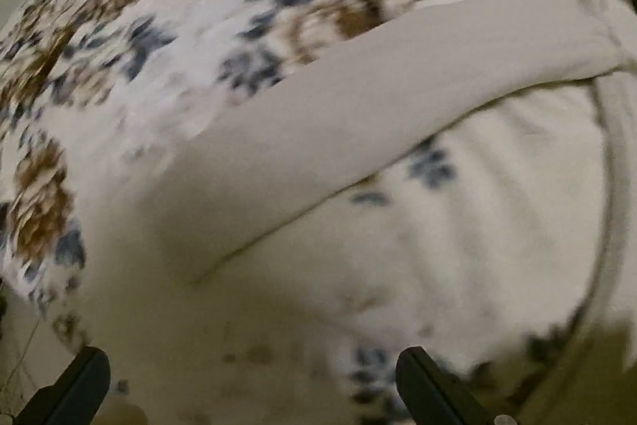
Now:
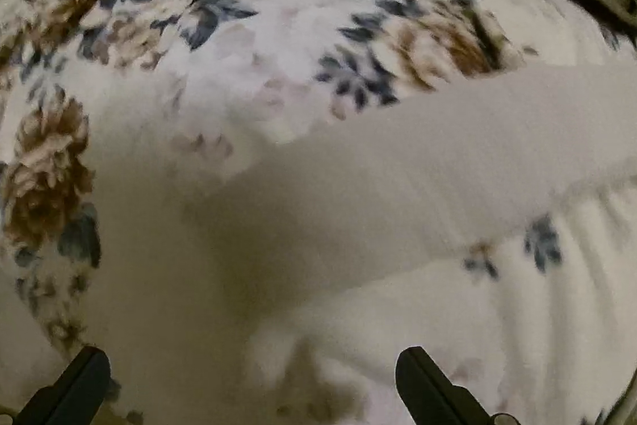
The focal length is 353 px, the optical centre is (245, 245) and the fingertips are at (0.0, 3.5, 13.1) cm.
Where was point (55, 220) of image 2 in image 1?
[51, 238]
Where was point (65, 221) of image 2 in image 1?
[58, 237]
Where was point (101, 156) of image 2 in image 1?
[77, 180]
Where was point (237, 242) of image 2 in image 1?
[173, 224]
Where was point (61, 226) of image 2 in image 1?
[55, 242]
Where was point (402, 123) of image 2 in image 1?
[284, 95]
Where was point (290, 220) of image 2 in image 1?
[204, 196]
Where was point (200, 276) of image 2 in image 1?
[153, 258]
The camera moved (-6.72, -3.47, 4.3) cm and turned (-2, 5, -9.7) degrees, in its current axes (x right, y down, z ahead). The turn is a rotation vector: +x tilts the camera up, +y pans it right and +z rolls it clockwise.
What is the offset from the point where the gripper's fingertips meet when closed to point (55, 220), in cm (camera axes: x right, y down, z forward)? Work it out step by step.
Match in image 1: (51, 238)
Lens distortion: too large to triangulate
Estimated depth ≈ 26.8 cm
Right of the camera ≈ -16.1 cm
Down from the camera ≈ -2.2 cm
Offset = (right, down, depth) − fingertips = (-16.1, -2.2, 26.8) − (0.0, 3.5, 13.1) = (-16.1, -5.7, 13.7) cm
Between the fingers? no
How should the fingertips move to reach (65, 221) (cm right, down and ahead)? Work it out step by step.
Match in image 1: (58, 237)
Lens distortion: too large to triangulate
Estimated depth ≈ 26.3 cm
Right of the camera ≈ -14.9 cm
Down from the camera ≈ -2.0 cm
Offset = (right, down, depth) − fingertips = (-14.9, -2.0, 26.3) − (0.0, 3.5, 13.1) = (-14.9, -5.5, 13.2) cm
Between the fingers? no
